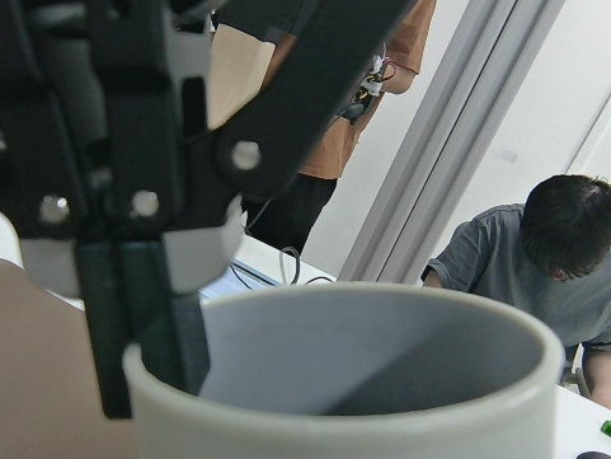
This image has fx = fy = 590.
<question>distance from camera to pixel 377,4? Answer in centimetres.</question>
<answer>9.0 cm.</answer>
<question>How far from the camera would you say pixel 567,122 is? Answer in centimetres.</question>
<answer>223.3 cm.</answer>
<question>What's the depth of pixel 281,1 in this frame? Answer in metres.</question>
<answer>1.071 m.</answer>
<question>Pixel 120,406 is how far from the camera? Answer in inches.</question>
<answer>4.5 in.</answer>
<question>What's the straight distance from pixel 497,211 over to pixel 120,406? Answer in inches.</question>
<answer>60.2 in.</answer>
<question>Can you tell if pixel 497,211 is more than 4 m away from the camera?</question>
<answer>No.</answer>
